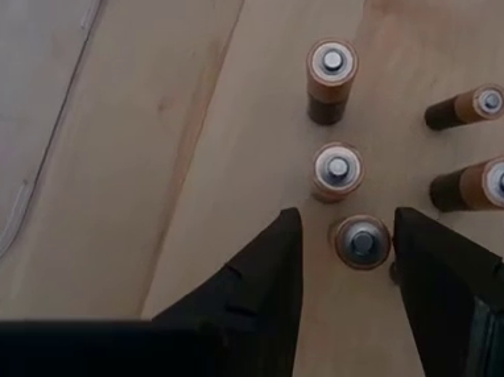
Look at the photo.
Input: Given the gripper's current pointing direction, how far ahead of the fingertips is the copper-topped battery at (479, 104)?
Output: 19 mm
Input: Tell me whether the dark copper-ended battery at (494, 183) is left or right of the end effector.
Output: Right
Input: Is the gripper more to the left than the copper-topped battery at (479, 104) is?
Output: Yes
